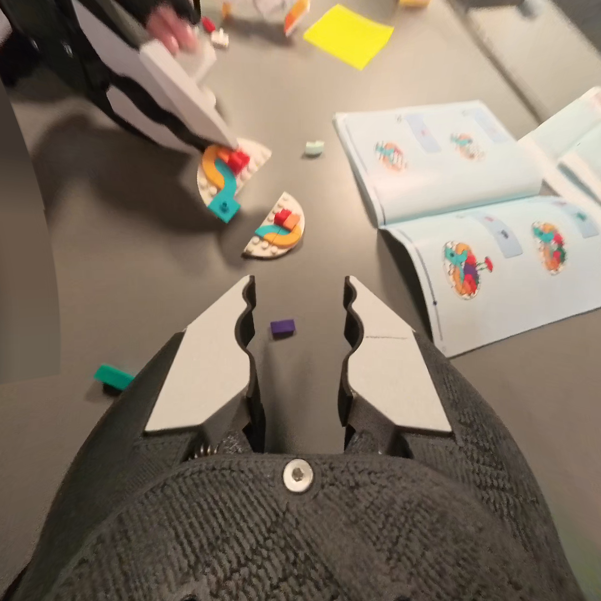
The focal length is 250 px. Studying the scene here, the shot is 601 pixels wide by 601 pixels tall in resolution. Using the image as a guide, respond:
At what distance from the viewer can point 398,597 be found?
0.037m

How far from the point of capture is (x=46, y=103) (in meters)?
0.215

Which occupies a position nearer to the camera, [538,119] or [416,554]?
[416,554]

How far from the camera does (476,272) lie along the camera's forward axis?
186mm

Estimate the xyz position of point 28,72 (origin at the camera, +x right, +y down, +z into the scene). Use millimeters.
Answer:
(-240, -202, 223)

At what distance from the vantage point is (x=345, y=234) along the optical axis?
209 mm

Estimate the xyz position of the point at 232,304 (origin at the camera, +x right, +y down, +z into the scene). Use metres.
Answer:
(-0.029, 0.002, 0.109)

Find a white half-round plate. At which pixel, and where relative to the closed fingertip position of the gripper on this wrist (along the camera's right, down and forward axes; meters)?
[203,182], offset (-0.064, -0.065, 0.015)

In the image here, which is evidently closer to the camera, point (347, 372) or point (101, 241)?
point (347, 372)

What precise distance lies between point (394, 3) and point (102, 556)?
1.729 feet

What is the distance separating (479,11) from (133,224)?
1.695 feet

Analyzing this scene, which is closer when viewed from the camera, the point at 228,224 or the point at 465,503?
the point at 465,503

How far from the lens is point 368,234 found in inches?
8.34

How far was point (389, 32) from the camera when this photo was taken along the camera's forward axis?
0.302 m

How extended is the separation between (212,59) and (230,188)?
88mm

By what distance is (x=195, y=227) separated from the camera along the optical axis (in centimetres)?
19.6

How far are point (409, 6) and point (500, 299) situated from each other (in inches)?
15.74

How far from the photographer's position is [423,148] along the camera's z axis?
0.794ft

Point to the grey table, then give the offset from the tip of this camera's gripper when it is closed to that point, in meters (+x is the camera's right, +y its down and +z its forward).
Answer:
(325, 97), offset (0.026, -0.193, 0.103)
